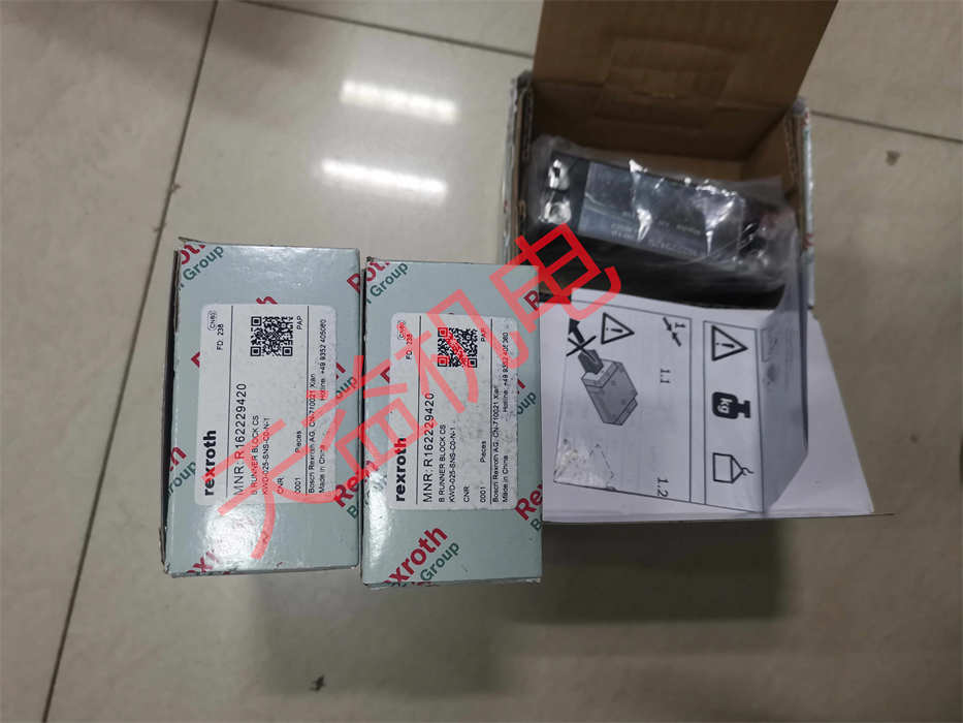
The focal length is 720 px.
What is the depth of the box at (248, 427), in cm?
28.7
